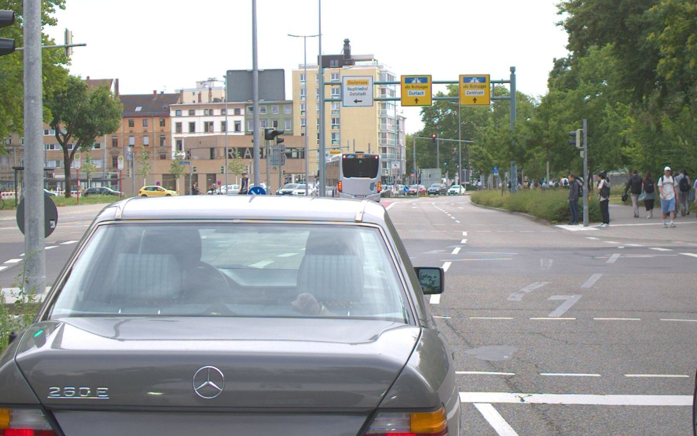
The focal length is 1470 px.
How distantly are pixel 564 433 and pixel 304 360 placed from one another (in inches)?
191

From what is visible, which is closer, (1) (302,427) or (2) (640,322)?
(1) (302,427)

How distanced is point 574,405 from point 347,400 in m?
5.96

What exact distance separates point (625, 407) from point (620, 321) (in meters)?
6.16

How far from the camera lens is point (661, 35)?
217ft

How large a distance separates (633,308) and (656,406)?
7.83m

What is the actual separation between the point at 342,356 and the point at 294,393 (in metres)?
0.21

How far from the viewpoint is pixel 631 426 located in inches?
372

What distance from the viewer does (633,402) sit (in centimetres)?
1041

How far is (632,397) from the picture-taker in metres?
10.6

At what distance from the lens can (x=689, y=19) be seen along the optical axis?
5349cm

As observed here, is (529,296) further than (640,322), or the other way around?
(529,296)

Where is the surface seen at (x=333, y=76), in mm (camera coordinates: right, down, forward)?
(-805, -7343, 76543)

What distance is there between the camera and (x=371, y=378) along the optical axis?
4482mm

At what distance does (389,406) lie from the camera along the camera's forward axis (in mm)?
4443

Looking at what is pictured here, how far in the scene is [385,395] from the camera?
14.7 ft

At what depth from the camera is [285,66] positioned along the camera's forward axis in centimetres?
4390

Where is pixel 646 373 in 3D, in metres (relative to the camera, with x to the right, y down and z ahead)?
(2.42, 1.25, 11.98)

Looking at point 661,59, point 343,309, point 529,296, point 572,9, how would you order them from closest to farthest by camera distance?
point 343,309, point 529,296, point 661,59, point 572,9

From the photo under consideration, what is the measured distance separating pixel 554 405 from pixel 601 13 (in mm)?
60166

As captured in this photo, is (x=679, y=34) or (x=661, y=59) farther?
(x=661, y=59)

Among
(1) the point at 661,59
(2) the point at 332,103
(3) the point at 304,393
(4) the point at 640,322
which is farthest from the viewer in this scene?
(2) the point at 332,103

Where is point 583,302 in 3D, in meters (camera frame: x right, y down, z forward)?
(2.96, 1.05, 18.50)
